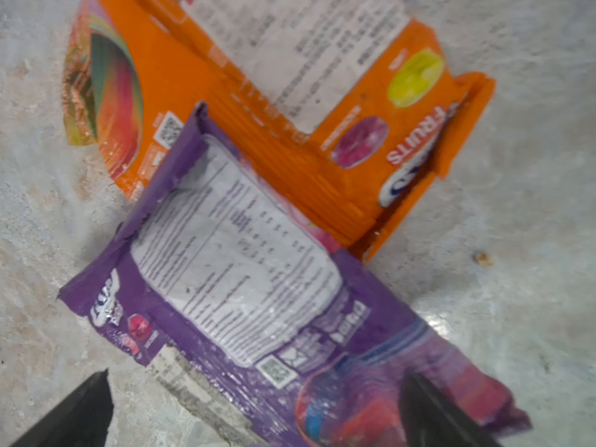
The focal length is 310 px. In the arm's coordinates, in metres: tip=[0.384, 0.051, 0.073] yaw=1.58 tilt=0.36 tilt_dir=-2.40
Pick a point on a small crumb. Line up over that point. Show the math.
Small crumb: at (481, 257)
Going straight down, the gripper lands at: (261, 364)
Offset right in the picture ≈ 0.082 m
Offset up in the picture ≈ 0.027 m
Picture right, in the arm's axes = (cos(yaw), sin(yaw)) = (cos(1.58), sin(1.58)) = (-0.009, 1.000)
Picture up, in the arm's axes = (-sin(yaw), cos(yaw)) = (-1.000, -0.009)
Move = offset right × picture right + offset up × picture up = 0.082 × (-0.009, 1.000) + 0.027 × (-1.000, -0.009) = (-0.028, 0.082) m
New position = tip + move = (0.384, 0.051) + (-0.028, 0.082) = (0.356, 0.133) m
Length of the move = √((-0.028)² + 0.082²) = 0.087 m
Lined up before the move (within 0.02 m)? 0.087 ≥ 0.02, so no
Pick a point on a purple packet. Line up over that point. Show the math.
Purple packet: at (226, 292)
Going straight down, the gripper lands at: (261, 364)
Offset right in the picture ≈ -0.011 m
Offset up in the picture ≈ 0.026 m
Picture right, in the arm's axes = (cos(yaw), sin(yaw)) = (cos(1.58), sin(1.58)) = (-0.009, 1.000)
Picture up, in the arm's axes = (-sin(yaw), cos(yaw)) = (-1.000, -0.009)
Move = offset right × picture right + offset up × picture up = -0.011 × (-0.009, 1.000) + 0.026 × (-1.000, -0.009) = (-0.026, -0.011) m
New position = tip + move = (0.384, 0.051) + (-0.026, -0.011) = (0.358, 0.040) m
Length of the move = √((-0.026)² + (-0.011)²) = 0.028 m
Lined up before the move (within 0.02 m)? 0.028 ≥ 0.02, so no
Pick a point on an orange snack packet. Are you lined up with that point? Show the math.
Orange snack packet: at (332, 92)
Going straight down, the gripper lands at: (261, 364)
Offset right in the picture ≈ 0.020 m
Offset up in the picture ≈ 0.084 m
Picture right, in the arm's axes = (cos(yaw), sin(yaw)) = (cos(1.58), sin(1.58)) = (-0.009, 1.000)
Picture up, in the arm's axes = (-sin(yaw), cos(yaw)) = (-1.000, -0.009)
Move = offset right × picture right + offset up × picture up = 0.020 × (-0.009, 1.000) + 0.084 × (-1.000, -0.009) = (-0.084, 0.019) m
New position = tip + move = (0.384, 0.051) + (-0.084, 0.019) = (0.300, 0.070) m
Length of the move = √((-0.084)² + 0.019²) = 0.086 m
Lined up (within 0.02 m)? 0.086 ≥ 0.02, so no
